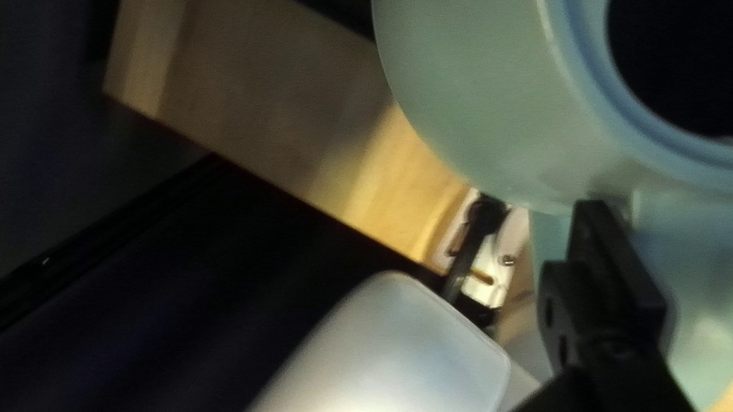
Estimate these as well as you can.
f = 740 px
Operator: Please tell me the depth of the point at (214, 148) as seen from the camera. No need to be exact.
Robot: approximately 0.57 meters
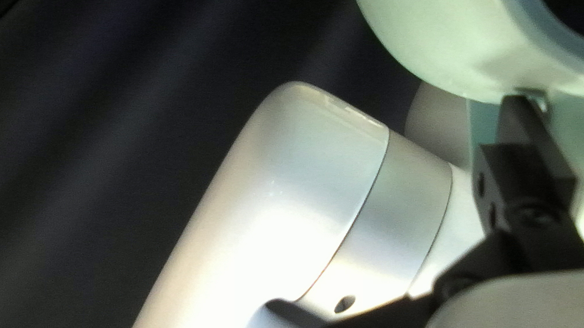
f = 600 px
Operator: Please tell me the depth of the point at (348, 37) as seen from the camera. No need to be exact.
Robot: approximately 0.70 meters
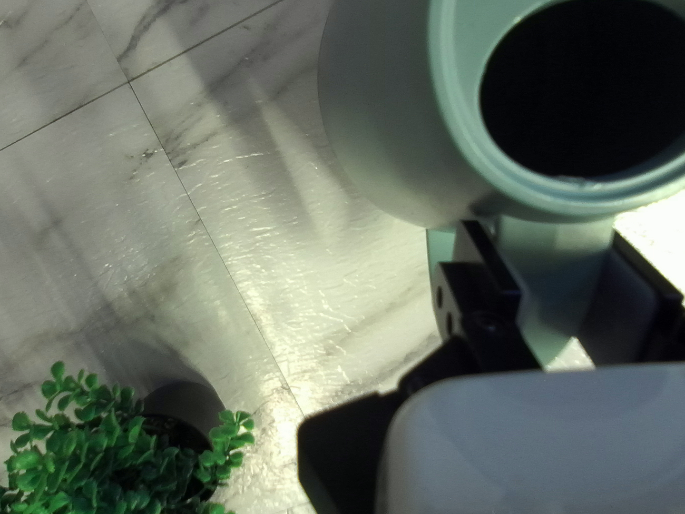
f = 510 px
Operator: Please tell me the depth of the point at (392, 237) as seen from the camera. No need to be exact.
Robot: approximately 0.31 meters
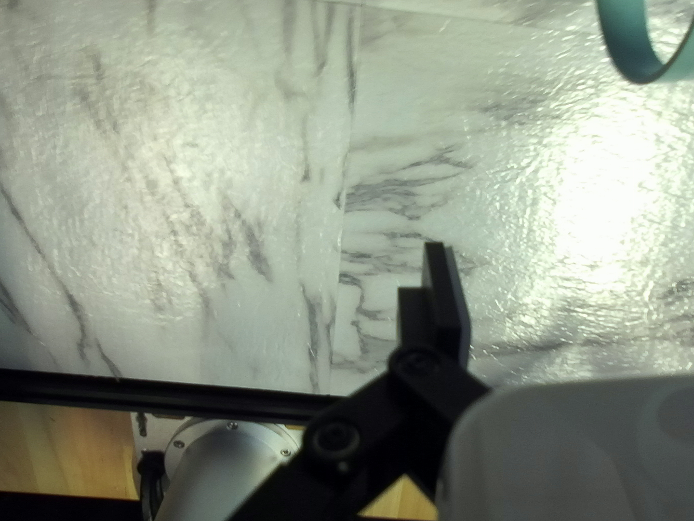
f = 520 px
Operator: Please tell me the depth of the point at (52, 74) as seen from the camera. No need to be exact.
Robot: approximately 0.35 meters
